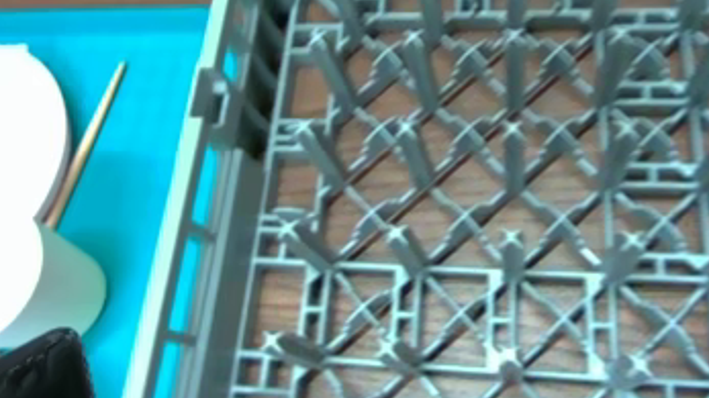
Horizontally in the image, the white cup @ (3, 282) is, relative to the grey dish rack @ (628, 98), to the left.
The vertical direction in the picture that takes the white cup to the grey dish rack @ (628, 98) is up.
